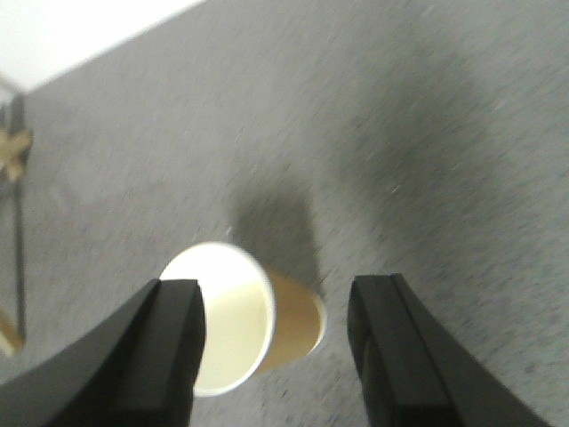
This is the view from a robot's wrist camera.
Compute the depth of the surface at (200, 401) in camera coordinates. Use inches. That's 15.4in.
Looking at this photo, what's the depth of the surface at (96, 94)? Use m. 0.588m, roughly.
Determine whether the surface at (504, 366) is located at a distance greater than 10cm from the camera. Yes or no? Yes.
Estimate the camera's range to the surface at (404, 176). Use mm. 370mm or so.
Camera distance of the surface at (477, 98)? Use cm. It's roughly 36.3cm from the lens.
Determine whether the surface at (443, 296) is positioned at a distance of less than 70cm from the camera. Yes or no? Yes.
